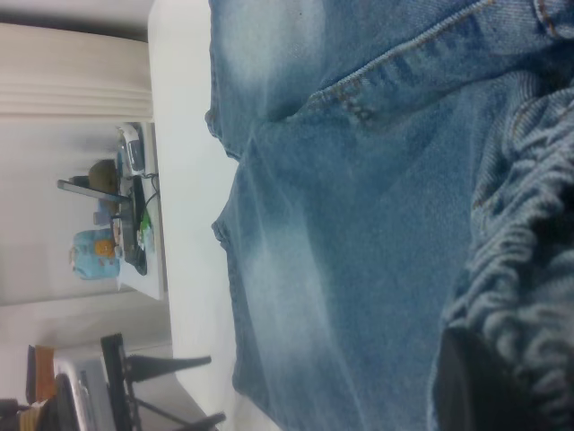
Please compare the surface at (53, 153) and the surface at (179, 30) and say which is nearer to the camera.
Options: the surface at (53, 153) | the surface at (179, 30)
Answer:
the surface at (179, 30)
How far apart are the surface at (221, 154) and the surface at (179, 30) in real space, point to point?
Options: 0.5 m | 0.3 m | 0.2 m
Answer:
0.2 m
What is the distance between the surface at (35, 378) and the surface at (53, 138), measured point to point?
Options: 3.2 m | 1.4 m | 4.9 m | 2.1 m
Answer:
1.4 m
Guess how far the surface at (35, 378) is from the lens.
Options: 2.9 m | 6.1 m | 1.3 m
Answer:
2.9 m
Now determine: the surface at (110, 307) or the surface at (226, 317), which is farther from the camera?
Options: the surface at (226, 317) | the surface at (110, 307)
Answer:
the surface at (110, 307)
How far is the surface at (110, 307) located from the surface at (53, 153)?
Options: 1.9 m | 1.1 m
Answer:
1.1 m
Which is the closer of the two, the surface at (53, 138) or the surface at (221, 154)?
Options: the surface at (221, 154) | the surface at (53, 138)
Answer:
the surface at (221, 154)
